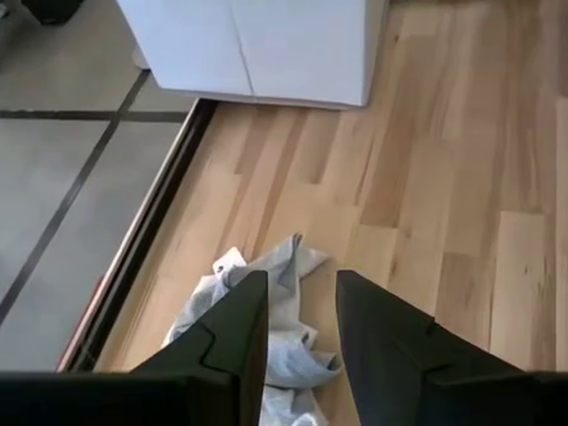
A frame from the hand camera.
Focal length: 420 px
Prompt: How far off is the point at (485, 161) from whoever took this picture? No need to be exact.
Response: 17 in.

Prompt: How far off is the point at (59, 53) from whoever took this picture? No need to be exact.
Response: 111 in.

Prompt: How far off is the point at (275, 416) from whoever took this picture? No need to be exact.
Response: 14 in.

